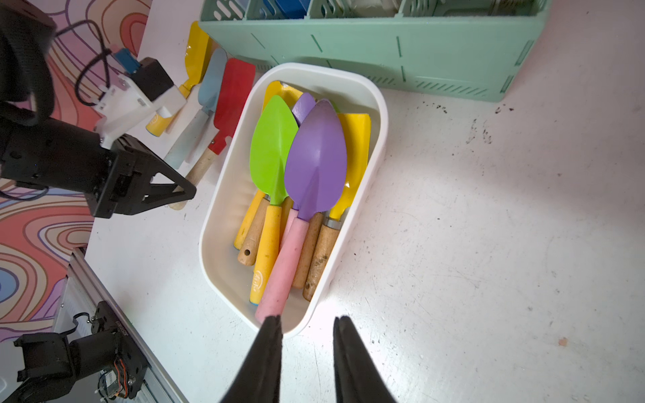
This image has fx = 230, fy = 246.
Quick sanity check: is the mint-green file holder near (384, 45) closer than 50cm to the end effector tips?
Yes.
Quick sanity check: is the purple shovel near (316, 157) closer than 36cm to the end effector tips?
Yes.
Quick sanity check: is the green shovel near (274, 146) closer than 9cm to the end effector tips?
No.
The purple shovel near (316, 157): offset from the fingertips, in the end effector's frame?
Right by 0.3cm; up by 2.3cm; forward by 16.1cm.
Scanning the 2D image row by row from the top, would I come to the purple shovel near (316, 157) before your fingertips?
Yes.
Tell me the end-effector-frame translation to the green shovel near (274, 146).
Left by 4.4cm; up by 2.5cm; forward by 19.3cm.
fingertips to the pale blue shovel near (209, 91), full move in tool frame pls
Left by 17.5cm; up by 7.3cm; forward by 35.4cm.
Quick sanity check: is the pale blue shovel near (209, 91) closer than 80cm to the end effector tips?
Yes.
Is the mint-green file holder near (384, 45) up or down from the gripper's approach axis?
Up.
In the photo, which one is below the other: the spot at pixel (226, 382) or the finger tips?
The spot at pixel (226, 382).
